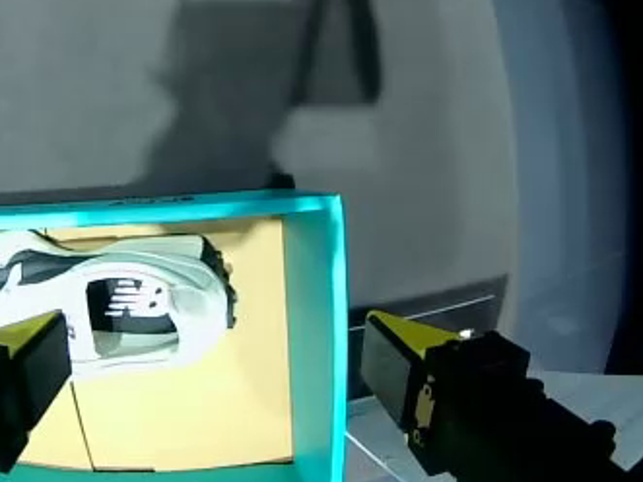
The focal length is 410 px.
Q1. How far does pixel (210, 337) sit from pixel (144, 418)? (Unit: mm) Reply in plain English.
A1. A straight line from pixel (144, 418) to pixel (210, 337) would be 166 millimeters long.

Q2. Estimate how far from the lens pixel (189, 385) is. (Unit: mm) Reply in plain English.
A2. Seen from the camera, pixel (189, 385) lies at a depth of 358 millimeters.

Q3. How far is pixel (397, 164) from me, looking through this camera? (Unit: mm) Reply in plain English.
A3. The depth at pixel (397, 164) is 388 millimeters.

Q4. Compute the norm of the vector from pixel (335, 8) to pixel (397, 164). (Unit: mm) Reply in plain English.
A4. The real-world distance between pixel (335, 8) and pixel (397, 164) is approximately 161 millimeters.

Q5. Let me know the depth of pixel (294, 113). (Unit: mm) Reply in plain English.
A5. Seen from the camera, pixel (294, 113) lies at a depth of 352 millimeters.

